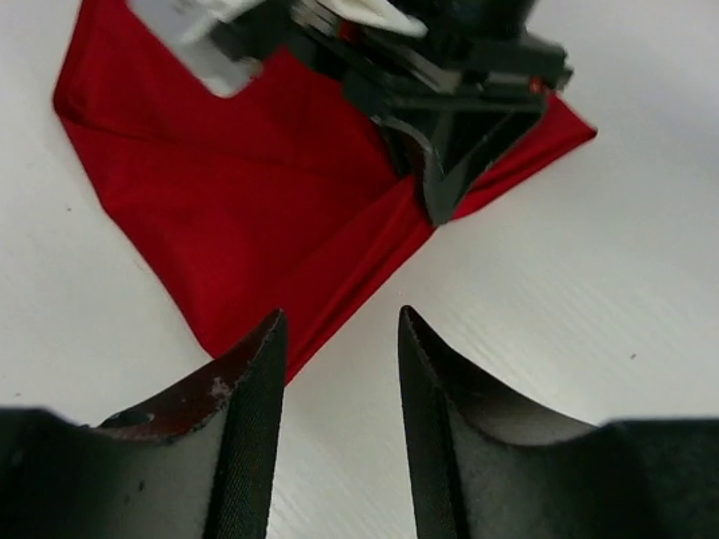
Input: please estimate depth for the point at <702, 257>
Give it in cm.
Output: 29.4
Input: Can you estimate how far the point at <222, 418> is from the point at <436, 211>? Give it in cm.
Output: 19.6
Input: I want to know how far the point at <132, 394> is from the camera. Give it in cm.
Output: 26.0
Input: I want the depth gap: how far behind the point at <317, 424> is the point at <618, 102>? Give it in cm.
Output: 5.0
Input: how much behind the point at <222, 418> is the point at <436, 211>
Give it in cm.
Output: 18.1
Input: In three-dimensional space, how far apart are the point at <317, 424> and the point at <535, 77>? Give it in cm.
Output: 18.5
